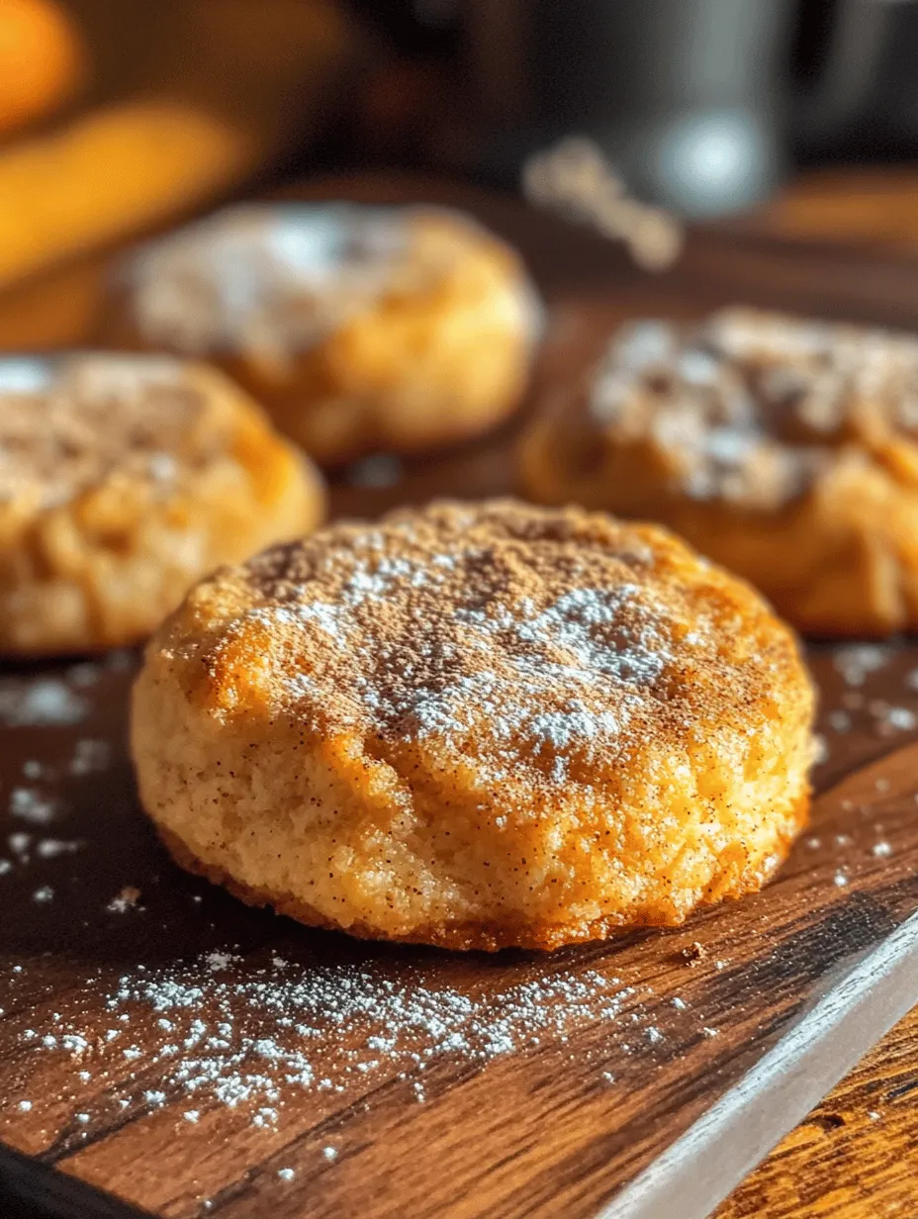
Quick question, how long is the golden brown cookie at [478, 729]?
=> about 2.9 in
